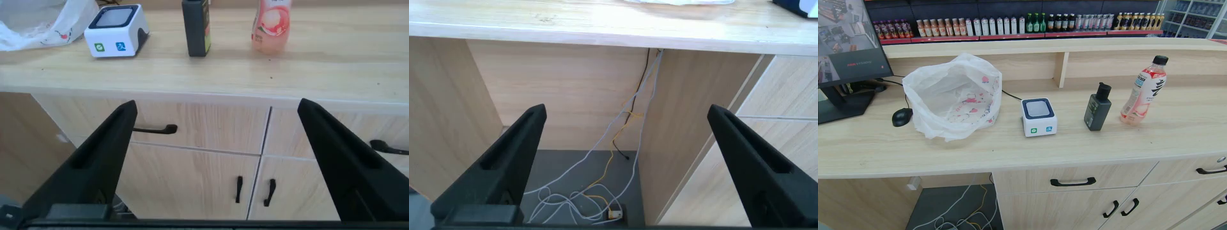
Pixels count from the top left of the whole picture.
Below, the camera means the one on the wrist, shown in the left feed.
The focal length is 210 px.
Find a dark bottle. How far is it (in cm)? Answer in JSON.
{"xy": [196, 29], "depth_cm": 36.6}
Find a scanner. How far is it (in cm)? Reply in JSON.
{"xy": [116, 31], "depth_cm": 39.5}
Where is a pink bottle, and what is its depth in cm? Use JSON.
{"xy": [271, 27], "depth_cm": 35.3}
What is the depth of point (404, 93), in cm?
30.4
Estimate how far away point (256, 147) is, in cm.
41.4
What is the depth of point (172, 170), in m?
0.560
